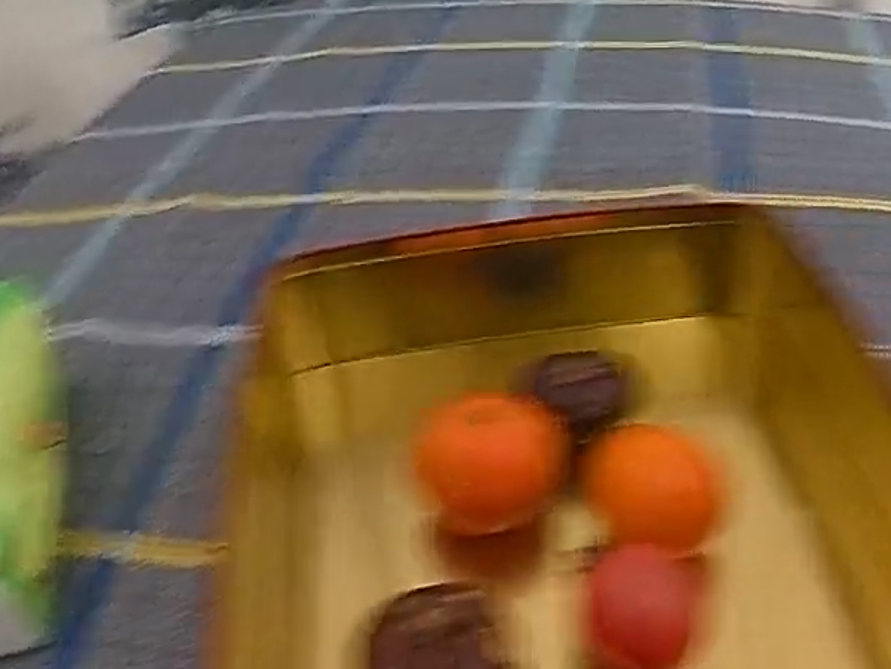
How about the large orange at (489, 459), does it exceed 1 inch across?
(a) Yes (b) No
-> (a) Yes
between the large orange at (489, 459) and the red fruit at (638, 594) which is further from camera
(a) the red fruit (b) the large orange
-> (b) the large orange
